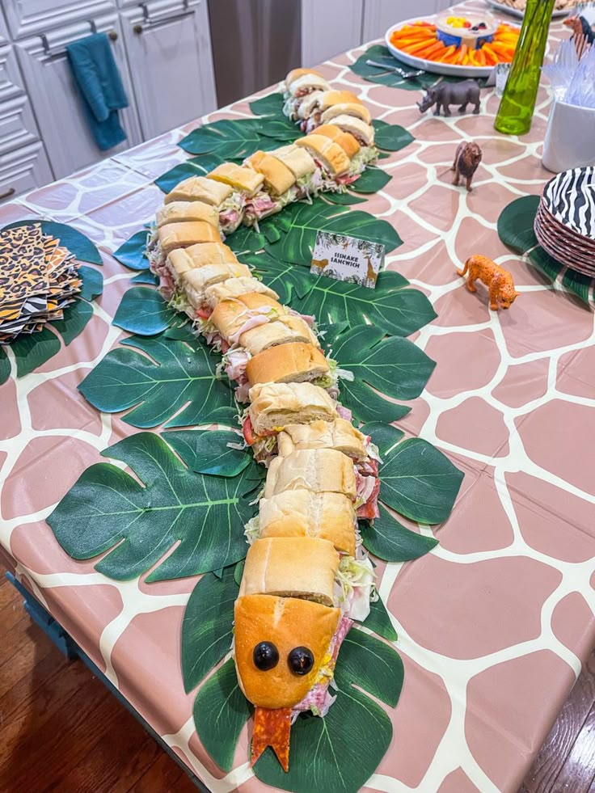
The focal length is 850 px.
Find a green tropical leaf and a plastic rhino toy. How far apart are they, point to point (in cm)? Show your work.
Green tropical leaf: pixel (153, 515), depth ~ 94.5 cm
Plastic rhino toy: pixel (451, 97), depth ~ 151.8 cm
Offset across the image ~ 79.7 cm
Depth offset = 151.8 - 94.5 = 57.3 cm
Straight-line distance = sqrt(offset across the image**2 + depth offset**2) = sqrt(79.7**2 + 57.3**2) = 98.2 cm
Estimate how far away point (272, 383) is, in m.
0.99
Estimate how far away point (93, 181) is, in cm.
140.7
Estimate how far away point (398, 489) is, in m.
0.97
